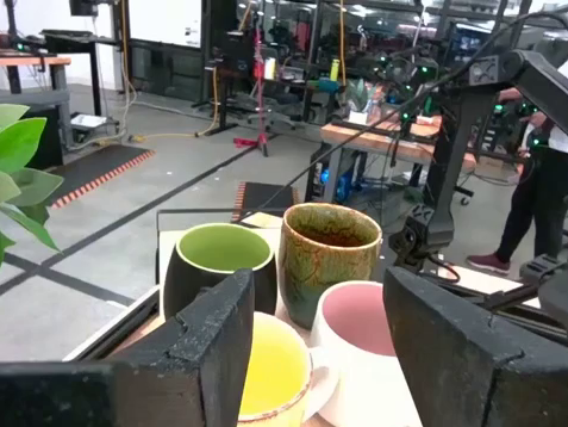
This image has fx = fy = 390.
1. Would the gripper have to move left or right to meet the orange mug at pixel 269,370?
left
2. the depth at the orange mug at pixel 269,370? Measure in cm. Number only.
25.0
